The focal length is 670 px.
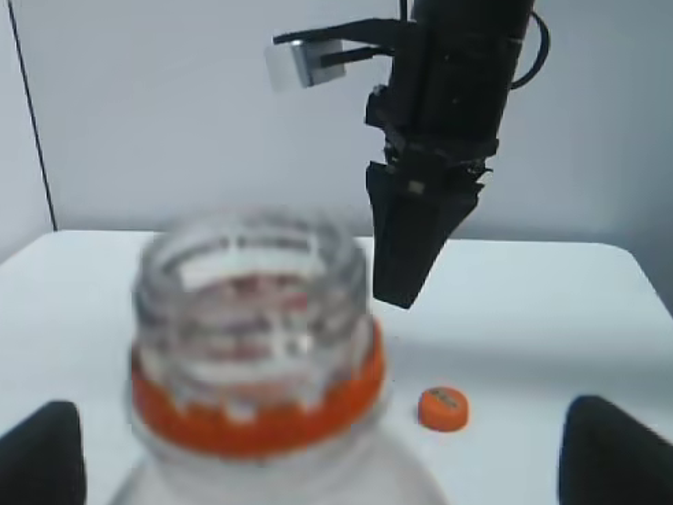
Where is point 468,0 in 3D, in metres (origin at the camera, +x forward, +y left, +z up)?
(0.291, -0.056, 0.107)

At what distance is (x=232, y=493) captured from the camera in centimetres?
35.2

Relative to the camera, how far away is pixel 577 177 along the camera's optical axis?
61.1 centimetres

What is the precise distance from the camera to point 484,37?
297mm

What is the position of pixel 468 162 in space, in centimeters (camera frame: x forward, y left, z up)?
(32.7, -6.3, 4.3)

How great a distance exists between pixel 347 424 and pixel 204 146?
354 millimetres

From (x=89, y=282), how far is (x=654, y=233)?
49.9 centimetres

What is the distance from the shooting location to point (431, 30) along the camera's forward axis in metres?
0.302

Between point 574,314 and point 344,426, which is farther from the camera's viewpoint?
point 574,314

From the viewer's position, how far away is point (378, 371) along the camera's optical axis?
0.443m

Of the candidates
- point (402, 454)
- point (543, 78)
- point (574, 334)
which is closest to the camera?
point (402, 454)

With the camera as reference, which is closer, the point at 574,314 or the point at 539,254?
the point at 574,314

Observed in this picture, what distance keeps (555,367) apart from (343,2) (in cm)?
34.5

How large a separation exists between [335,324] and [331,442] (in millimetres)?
106

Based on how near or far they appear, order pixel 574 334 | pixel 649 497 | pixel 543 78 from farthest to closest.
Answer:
pixel 543 78
pixel 574 334
pixel 649 497

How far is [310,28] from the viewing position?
59.1 centimetres

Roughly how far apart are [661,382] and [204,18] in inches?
18.18

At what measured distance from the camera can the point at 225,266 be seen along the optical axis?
1.753 ft

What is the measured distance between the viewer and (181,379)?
0.419 m

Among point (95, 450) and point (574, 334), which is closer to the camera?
point (95, 450)

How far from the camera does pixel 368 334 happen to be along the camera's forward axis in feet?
1.565

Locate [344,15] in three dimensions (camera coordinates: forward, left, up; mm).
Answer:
(583, -7, 204)

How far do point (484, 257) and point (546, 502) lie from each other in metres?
0.287
